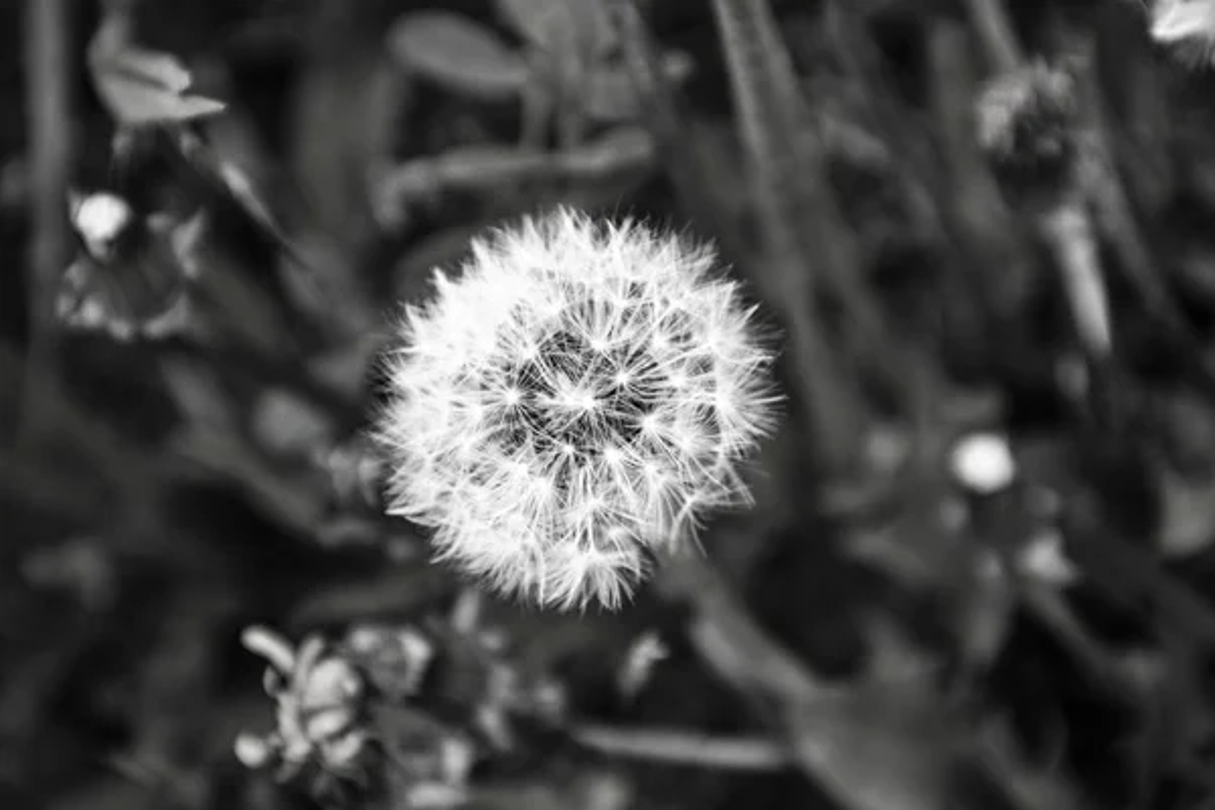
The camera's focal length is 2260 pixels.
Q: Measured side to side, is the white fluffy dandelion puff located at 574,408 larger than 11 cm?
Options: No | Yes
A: No
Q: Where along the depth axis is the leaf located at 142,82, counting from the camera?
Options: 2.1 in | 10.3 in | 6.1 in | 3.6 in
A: 10.3 in
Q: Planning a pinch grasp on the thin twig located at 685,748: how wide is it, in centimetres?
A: 0.4 cm
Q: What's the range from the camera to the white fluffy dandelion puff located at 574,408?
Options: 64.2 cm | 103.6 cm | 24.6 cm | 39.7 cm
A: 24.6 cm
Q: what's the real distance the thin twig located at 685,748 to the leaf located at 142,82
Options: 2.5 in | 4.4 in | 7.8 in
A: 4.4 in
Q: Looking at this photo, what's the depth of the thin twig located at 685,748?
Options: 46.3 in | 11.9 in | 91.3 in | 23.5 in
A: 11.9 in
